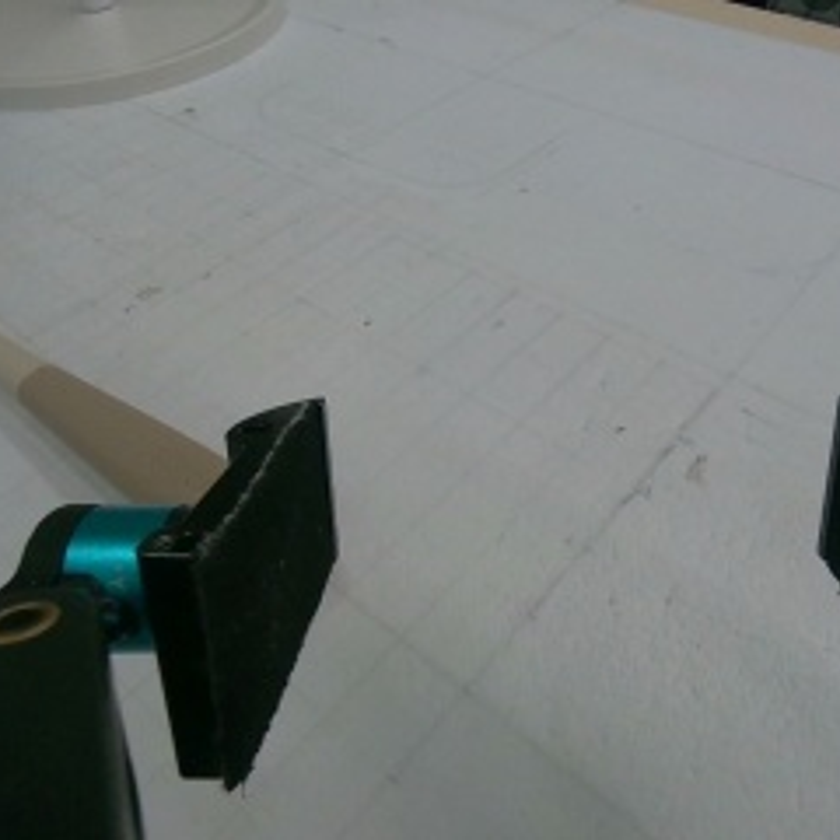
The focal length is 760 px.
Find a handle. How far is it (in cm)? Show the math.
Location: (159, 463)
Edges: (98, 467), (131, 409)
Apparent size = √((131 - 98)² + (467 - 409)²) = 67 px
Physical size ≈ 1.9 cm
Depth = focal length × physical size / apparent size = 760 × 1.9 / 67 = 21.6 cm
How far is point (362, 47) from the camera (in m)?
0.419
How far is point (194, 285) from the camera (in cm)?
27.5
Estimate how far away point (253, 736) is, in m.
0.077
